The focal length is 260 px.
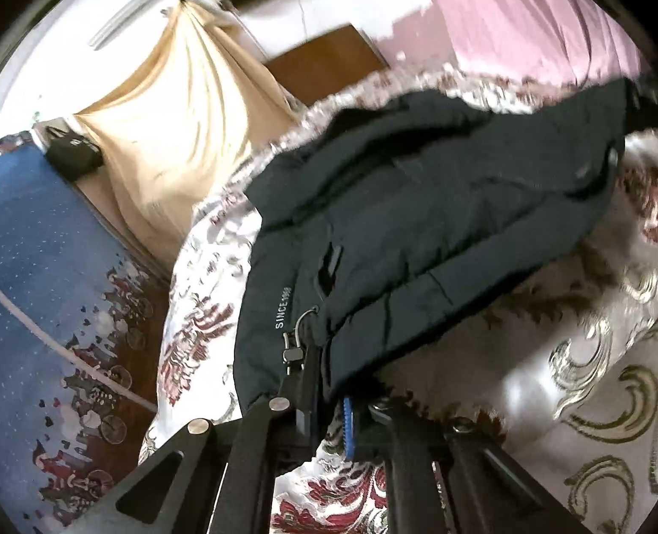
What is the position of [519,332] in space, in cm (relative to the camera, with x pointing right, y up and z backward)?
(12.6, -4.1, -13.6)

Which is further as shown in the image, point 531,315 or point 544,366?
point 531,315

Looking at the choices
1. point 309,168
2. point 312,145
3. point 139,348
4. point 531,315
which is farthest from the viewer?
point 139,348

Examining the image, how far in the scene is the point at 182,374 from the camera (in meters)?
0.246

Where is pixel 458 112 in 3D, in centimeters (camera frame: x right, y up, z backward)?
(23.2, 28.5, -37.1)

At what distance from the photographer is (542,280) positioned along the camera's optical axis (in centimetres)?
14.8

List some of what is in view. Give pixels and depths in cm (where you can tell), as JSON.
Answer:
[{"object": "blue patterned fabric", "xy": [47, 267]}, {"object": "drawcord toggle", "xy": [291, 356], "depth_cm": 10.5}, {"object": "dark navy padded jacket", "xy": [417, 211]}, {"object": "floral bedspread", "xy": [587, 373]}]

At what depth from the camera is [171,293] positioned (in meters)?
0.506

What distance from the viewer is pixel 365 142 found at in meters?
0.358

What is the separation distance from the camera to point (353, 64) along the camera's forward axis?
142.5cm

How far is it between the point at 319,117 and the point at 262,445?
1.484 meters

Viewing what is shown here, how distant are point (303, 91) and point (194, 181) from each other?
0.953 metres

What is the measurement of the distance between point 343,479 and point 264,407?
98mm

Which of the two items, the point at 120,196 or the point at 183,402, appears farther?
the point at 120,196

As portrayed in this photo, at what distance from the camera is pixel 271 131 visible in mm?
1336

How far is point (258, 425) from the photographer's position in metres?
0.063

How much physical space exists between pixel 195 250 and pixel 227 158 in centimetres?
77.7

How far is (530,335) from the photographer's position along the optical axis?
129 millimetres
